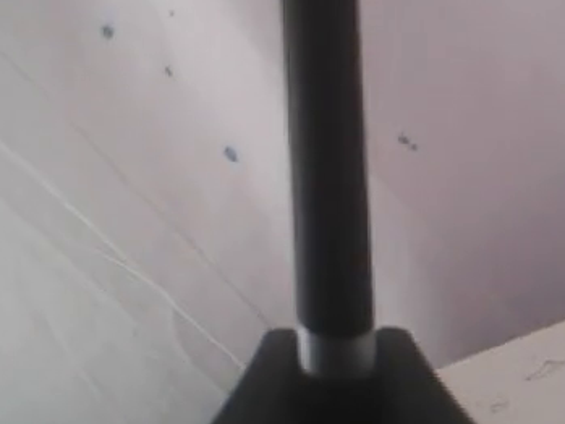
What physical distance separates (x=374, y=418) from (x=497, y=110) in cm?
35.7

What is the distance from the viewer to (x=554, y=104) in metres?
0.42

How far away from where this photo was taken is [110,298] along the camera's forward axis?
65.2cm

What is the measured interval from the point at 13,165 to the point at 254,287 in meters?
0.20

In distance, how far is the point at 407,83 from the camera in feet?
1.44

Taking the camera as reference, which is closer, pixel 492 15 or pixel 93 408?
pixel 492 15

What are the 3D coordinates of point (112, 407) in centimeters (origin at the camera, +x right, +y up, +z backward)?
(-15.3, -17.6, -74.3)

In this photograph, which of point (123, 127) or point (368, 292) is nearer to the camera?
point (368, 292)

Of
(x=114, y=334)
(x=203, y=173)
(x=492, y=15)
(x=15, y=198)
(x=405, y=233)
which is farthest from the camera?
(x=114, y=334)

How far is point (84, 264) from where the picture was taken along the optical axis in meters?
0.64

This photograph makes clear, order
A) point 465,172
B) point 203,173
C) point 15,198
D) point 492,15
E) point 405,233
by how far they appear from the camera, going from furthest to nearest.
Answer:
1. point 15,198
2. point 203,173
3. point 405,233
4. point 465,172
5. point 492,15

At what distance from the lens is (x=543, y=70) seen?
408 mm

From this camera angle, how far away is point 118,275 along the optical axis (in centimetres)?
63.2

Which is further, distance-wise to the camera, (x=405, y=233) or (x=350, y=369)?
(x=405, y=233)

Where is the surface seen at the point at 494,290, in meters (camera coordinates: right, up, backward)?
(0.133, -0.049, -0.497)

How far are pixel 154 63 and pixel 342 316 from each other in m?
0.42

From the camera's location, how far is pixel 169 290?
623 mm

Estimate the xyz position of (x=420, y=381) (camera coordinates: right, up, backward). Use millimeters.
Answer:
(17, -21, -98)

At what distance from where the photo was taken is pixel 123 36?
49.1cm

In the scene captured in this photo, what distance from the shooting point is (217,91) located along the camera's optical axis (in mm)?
492

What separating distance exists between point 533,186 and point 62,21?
30.2 centimetres

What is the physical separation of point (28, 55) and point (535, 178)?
0.33 meters

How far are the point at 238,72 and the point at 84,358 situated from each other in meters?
0.35
